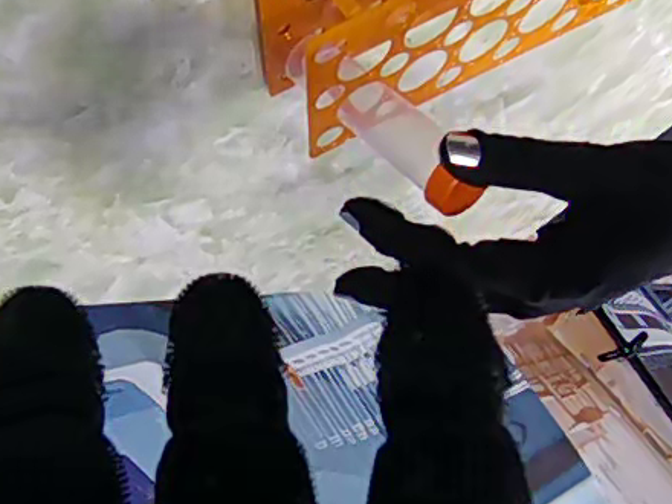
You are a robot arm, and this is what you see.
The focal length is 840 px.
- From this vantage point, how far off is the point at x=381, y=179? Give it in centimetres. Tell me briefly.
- 67.6 cm, roughly.
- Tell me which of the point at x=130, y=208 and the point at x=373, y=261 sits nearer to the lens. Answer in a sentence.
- It looks like the point at x=130, y=208 is nearer.
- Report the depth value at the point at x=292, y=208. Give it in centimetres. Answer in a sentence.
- That's 63.3 cm.
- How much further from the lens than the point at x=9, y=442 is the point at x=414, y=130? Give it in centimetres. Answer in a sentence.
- That's about 32.3 cm.
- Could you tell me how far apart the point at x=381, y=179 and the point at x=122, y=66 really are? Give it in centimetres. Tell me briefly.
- Roughly 30.9 cm.
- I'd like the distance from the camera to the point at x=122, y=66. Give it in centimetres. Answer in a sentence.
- That's 40.1 cm.
